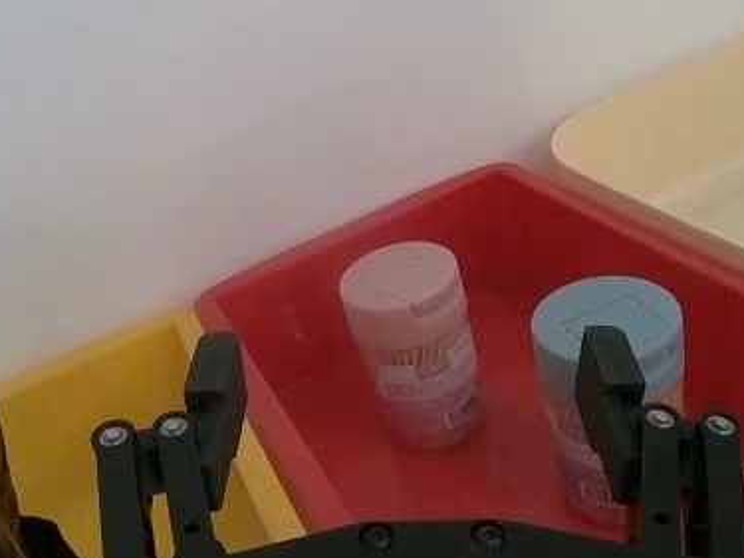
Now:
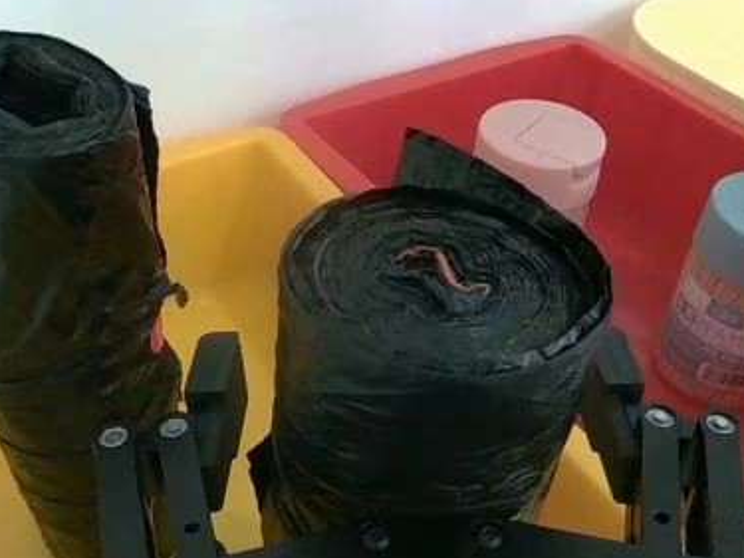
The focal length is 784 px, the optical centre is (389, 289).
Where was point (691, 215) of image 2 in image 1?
hidden
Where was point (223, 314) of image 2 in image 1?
hidden
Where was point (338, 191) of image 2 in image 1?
hidden
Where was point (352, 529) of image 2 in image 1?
on the gripper
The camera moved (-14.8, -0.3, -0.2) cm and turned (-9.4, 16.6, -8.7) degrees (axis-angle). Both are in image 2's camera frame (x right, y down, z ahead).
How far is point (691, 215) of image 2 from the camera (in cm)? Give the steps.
Same point in image 1: hidden, so can't triangulate
Estimated depth ~ 37.7 cm
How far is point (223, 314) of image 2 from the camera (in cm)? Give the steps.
Same point in image 1: hidden, so can't triangulate
Estimated depth ~ 33.9 cm
